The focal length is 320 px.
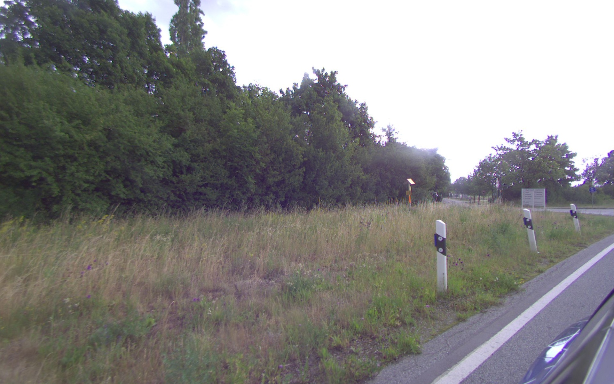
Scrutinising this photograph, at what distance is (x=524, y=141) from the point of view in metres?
40.6

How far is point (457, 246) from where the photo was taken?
849 cm

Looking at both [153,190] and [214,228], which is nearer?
[214,228]

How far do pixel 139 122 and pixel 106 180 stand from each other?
8.71 ft

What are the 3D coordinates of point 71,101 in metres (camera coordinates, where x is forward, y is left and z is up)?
(9.61, 7.02, 2.51)

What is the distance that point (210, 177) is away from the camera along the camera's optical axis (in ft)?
44.5

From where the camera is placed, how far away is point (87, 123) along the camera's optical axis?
10395 mm

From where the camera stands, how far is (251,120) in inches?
544

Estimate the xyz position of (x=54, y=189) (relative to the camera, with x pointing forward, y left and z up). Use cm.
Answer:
(937, 731, -2)

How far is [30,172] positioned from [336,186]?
12695mm

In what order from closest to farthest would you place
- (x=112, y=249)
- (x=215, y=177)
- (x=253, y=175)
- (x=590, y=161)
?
(x=112, y=249) → (x=215, y=177) → (x=253, y=175) → (x=590, y=161)

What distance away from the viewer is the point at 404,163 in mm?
20682

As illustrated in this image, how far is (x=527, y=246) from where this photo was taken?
764 cm

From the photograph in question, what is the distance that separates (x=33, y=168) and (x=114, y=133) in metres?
2.48

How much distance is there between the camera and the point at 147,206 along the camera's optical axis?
11.7 m

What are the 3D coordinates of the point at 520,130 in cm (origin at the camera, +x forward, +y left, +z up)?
(4224, -2893, 745)

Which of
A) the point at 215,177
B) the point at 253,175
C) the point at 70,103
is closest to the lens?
the point at 70,103

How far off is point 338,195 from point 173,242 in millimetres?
11711

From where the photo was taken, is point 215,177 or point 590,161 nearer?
point 215,177

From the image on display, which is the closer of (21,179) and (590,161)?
(21,179)

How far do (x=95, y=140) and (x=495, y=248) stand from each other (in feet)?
37.7

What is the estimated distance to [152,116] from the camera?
13249 millimetres

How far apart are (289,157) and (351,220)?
8.08m
